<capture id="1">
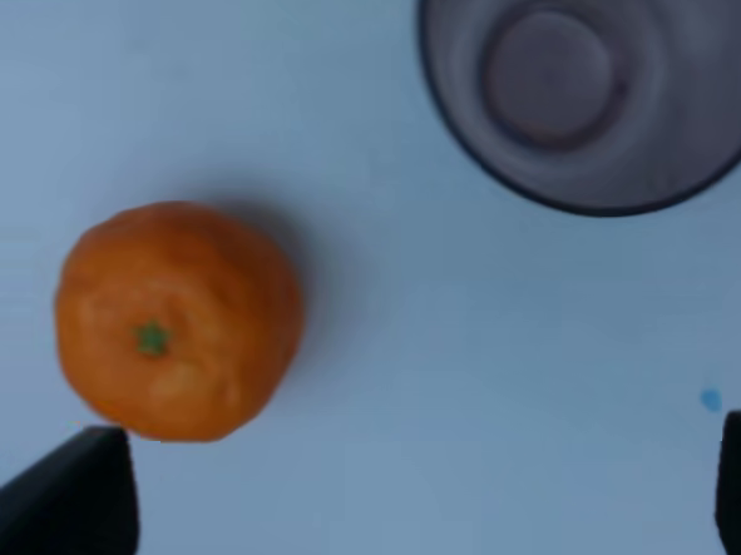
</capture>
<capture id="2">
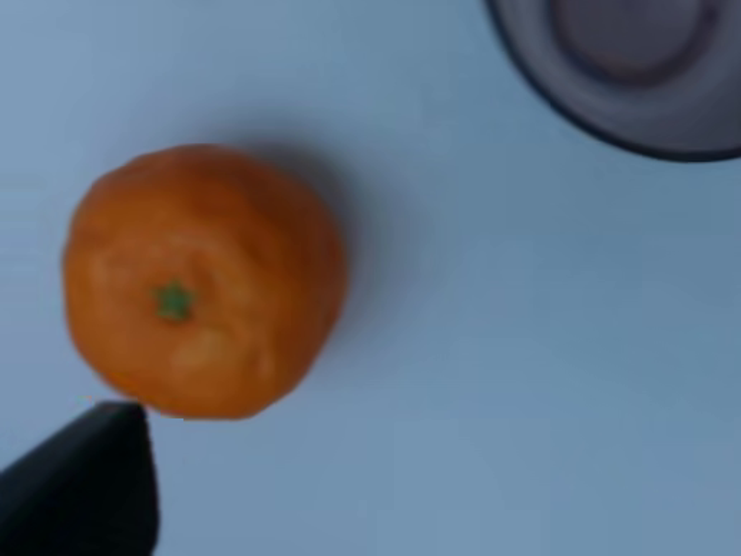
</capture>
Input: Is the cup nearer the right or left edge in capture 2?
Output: right
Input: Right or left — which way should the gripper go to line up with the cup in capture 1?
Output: right
